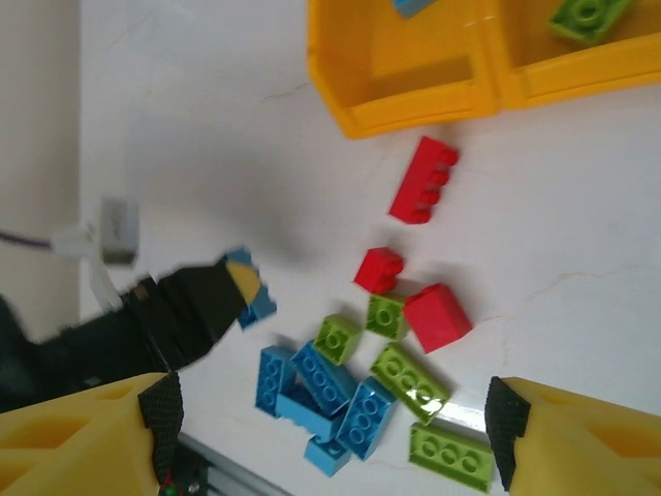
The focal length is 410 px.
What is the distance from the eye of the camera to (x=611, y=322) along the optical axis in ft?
0.85

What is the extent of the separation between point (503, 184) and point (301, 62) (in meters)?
0.23

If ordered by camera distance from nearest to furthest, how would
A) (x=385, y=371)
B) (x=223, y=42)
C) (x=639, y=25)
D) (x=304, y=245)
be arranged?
1. (x=639, y=25)
2. (x=385, y=371)
3. (x=304, y=245)
4. (x=223, y=42)

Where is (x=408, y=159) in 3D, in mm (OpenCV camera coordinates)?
(66, -73, 334)

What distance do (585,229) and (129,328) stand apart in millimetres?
303

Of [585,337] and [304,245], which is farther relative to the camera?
[304,245]

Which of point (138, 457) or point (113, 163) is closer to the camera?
point (138, 457)

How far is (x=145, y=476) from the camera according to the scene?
0.256ft

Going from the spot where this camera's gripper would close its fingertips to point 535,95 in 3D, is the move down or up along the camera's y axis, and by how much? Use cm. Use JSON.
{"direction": "up", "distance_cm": 12.7}

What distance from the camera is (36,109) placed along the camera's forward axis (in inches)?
25.95

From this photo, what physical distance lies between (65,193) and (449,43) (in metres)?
0.69

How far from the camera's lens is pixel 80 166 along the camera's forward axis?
659mm

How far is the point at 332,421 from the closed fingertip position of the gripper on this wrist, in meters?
0.28

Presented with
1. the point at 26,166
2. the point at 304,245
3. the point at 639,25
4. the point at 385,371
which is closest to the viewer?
the point at 639,25

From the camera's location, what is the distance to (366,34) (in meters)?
0.34

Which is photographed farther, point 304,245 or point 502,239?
point 304,245

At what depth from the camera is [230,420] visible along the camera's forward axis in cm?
47.2

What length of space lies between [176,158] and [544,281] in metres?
0.43

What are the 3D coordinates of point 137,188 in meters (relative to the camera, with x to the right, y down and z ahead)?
(-0.265, -0.083, 0.561)

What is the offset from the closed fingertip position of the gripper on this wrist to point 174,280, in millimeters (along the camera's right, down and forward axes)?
(-108, -11, 185)

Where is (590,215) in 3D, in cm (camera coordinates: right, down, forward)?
(17.1, -2.1, 26.3)

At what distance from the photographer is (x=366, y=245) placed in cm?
36.0

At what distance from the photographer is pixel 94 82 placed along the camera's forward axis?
62.0cm

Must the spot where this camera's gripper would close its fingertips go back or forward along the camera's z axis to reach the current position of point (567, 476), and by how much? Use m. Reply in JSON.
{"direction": "back", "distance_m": 0.030}

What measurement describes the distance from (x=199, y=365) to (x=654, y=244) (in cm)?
46.3

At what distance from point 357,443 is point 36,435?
1.073 ft

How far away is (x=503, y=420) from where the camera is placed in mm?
86
